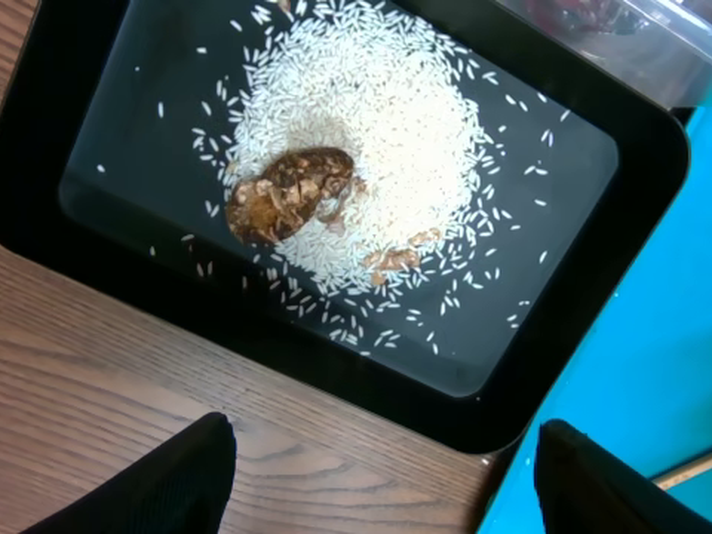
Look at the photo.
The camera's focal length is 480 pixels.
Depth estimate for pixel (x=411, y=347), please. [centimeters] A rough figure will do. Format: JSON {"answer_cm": 27}
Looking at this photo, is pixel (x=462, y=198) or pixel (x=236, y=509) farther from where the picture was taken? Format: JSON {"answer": "pixel (x=236, y=509)"}
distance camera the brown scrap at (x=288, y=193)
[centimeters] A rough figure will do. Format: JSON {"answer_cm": 22}
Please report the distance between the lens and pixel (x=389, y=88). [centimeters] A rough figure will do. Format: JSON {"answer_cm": 23}
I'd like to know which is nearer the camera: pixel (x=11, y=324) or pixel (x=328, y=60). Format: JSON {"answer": "pixel (x=328, y=60)"}
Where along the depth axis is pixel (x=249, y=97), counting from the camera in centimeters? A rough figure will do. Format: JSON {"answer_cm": 23}
